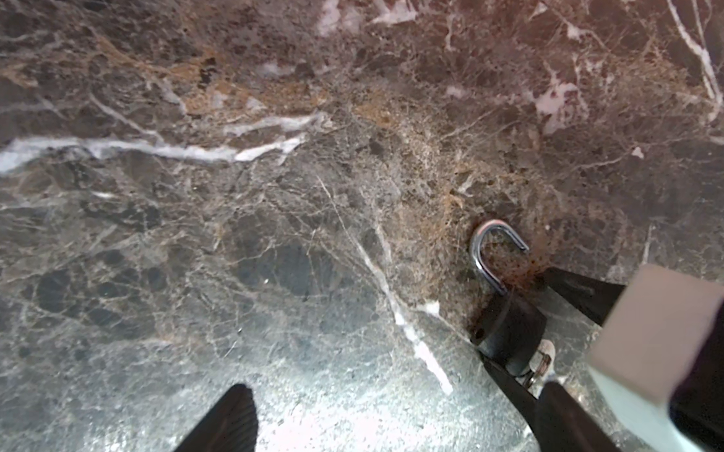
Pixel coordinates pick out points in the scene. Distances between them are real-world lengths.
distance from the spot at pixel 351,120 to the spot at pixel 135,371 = 11.9 cm
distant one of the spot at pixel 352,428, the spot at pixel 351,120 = the spot at pixel 352,428
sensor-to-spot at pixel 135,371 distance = 16.7 cm
